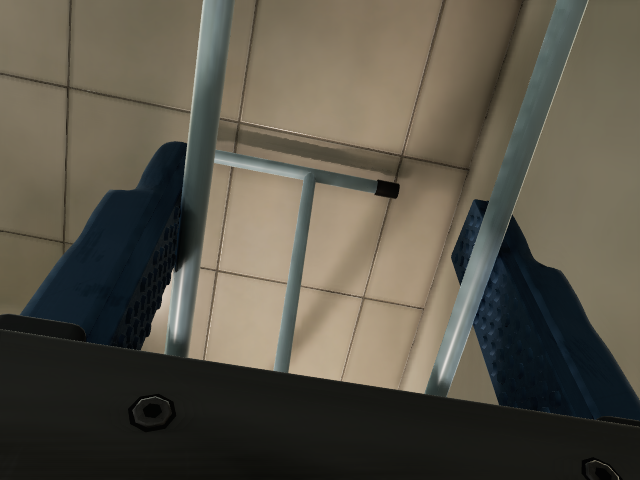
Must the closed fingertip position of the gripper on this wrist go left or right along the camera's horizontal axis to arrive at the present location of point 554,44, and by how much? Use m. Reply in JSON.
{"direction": "right", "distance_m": 0.042}

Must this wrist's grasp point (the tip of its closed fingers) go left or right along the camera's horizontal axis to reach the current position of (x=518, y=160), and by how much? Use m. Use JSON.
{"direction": "right", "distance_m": 0.038}

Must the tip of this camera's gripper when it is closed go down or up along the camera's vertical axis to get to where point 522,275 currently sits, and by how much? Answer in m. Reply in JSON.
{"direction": "down", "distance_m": 0.017}

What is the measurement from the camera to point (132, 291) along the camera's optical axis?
0.304ft

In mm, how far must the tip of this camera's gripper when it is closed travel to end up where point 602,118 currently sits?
565

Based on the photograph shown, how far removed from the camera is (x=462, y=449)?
62mm

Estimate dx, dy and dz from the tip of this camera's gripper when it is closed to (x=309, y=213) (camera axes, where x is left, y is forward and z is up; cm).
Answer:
(2.1, 78.8, 3.5)

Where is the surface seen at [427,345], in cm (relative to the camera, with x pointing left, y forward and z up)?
(-20.9, 108.2, -20.5)

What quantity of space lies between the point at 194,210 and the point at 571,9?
8.5 centimetres

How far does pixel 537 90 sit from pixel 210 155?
6.8 centimetres

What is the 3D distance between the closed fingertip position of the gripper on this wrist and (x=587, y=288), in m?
0.509

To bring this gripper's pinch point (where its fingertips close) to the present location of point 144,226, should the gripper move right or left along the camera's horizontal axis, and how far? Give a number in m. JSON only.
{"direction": "left", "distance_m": 0.038}

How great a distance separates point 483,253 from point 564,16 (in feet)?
0.165

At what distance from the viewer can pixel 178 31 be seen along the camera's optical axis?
37.10 inches

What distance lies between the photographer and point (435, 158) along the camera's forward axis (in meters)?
1.027

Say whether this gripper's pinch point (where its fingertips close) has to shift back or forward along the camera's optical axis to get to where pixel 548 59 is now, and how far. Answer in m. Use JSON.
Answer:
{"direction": "back", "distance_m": 0.043}

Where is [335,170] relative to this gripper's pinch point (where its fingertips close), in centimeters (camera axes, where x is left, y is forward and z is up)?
(-2.5, 88.4, 12.0)

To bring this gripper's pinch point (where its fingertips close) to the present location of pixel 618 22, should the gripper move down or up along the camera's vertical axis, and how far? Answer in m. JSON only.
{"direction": "up", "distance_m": 0.231}

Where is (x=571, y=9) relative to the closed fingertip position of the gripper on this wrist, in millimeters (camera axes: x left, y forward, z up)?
(-44, -47, 34)

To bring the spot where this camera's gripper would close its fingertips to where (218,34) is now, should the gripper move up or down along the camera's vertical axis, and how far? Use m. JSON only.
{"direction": "up", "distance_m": 0.030}
